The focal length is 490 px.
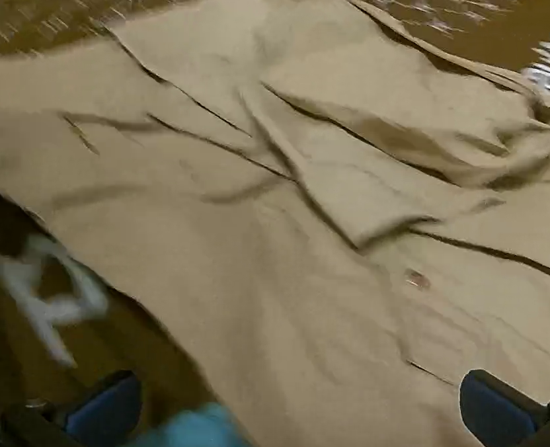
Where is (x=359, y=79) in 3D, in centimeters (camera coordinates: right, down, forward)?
(6.9, -12.1, 39.5)

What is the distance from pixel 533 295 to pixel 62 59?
0.45m

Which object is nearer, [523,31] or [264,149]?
[264,149]

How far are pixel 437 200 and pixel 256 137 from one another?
13.7cm

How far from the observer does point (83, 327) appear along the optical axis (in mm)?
181

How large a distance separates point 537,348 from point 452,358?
5.6 cm

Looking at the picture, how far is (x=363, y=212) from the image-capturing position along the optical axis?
0.972 feet

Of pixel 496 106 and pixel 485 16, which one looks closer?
pixel 496 106

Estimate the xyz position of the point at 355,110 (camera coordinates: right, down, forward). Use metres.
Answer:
(0.059, -0.085, 0.360)

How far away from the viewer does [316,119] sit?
0.38m

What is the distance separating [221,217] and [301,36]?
0.801 feet

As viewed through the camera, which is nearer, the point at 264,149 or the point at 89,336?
the point at 89,336

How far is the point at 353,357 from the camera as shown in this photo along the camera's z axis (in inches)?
8.19

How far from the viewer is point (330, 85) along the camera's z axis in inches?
15.46

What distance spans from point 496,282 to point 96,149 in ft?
0.85

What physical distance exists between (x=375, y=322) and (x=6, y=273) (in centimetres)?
18.5

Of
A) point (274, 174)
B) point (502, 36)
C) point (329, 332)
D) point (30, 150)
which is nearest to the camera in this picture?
point (329, 332)

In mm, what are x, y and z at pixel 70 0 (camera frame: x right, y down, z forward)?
(-284, -310, 593)

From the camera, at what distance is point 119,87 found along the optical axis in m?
0.41

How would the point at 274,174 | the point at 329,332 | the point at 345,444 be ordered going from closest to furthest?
the point at 345,444
the point at 329,332
the point at 274,174

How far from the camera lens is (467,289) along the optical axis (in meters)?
0.28

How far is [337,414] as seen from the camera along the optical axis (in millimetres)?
183

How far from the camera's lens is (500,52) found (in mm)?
594
